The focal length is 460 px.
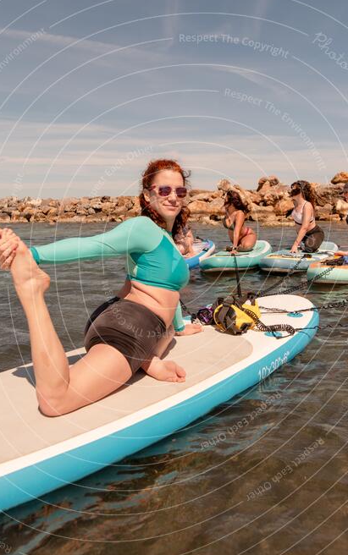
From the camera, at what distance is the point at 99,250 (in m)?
3.92

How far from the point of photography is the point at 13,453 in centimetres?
353

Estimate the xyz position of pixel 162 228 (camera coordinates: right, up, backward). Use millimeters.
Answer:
(-117, 527, -4882)

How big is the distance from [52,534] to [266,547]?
62.6 inches

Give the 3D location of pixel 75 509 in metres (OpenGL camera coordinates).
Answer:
(-0.79, -1.86, -3.73)

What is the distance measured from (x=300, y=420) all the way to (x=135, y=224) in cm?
284

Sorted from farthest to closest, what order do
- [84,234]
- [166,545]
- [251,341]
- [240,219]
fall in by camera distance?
[84,234], [240,219], [251,341], [166,545]

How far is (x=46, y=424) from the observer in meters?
3.91

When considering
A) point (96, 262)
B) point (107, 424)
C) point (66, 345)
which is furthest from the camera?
point (96, 262)

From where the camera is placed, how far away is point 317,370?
20.7ft

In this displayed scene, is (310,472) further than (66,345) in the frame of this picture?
No

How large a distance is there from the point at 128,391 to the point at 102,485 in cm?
91

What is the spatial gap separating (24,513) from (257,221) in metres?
30.3

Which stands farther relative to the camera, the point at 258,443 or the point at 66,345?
the point at 66,345

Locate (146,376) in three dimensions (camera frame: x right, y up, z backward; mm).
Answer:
(-289, -1063, -4942)

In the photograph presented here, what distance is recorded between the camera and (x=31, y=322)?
3.46 metres

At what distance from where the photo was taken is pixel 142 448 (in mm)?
4356

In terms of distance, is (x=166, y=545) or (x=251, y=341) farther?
(x=251, y=341)

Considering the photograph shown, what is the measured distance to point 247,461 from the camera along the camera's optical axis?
438 cm

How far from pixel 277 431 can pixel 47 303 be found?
7.21 metres

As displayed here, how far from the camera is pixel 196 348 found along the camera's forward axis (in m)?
5.82

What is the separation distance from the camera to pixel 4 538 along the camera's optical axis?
344 cm

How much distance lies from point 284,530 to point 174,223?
3.27 m
